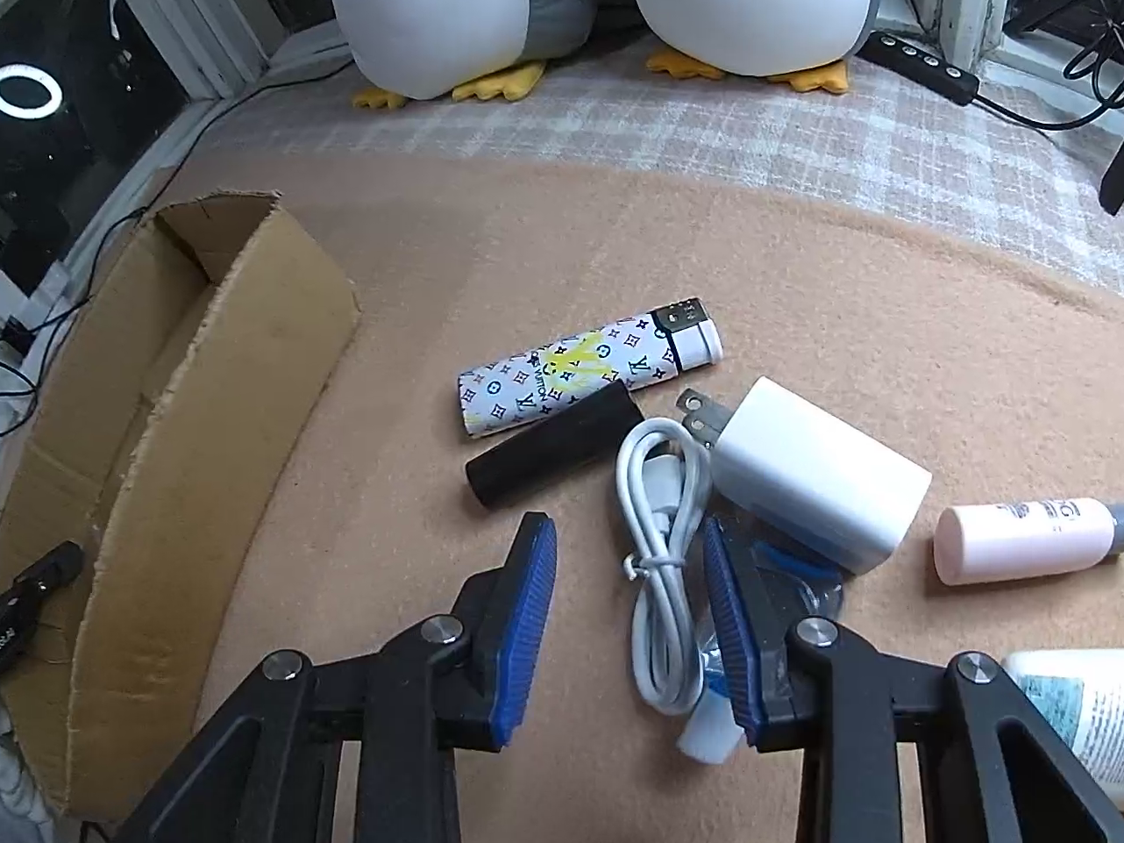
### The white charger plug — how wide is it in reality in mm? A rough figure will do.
29

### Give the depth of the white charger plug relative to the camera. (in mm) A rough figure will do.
111

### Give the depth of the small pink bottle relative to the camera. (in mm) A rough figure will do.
103

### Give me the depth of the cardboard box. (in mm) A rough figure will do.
120

